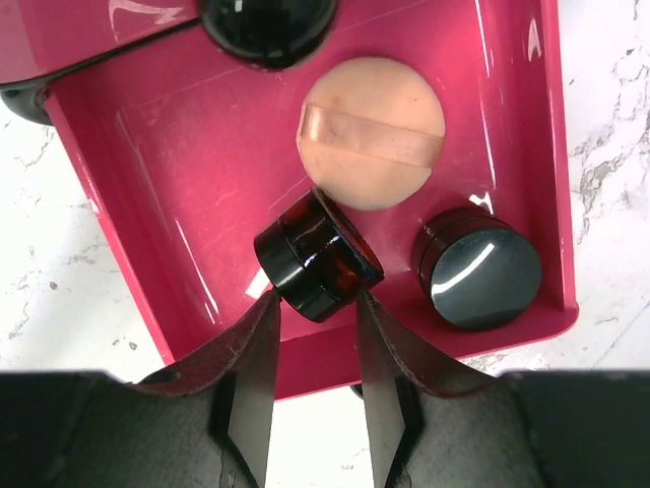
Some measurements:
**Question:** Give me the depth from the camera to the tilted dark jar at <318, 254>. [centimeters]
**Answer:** 14.2 cm from the camera.

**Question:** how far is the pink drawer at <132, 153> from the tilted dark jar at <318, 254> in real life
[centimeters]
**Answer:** It comes to 8.8 cm.

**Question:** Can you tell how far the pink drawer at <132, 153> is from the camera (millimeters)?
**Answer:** Its depth is about 160 mm.

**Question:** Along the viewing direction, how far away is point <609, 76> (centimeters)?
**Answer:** Looks like 21.8 cm.

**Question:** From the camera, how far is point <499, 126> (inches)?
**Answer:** Around 6.4 in.

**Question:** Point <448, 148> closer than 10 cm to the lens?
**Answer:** Nope

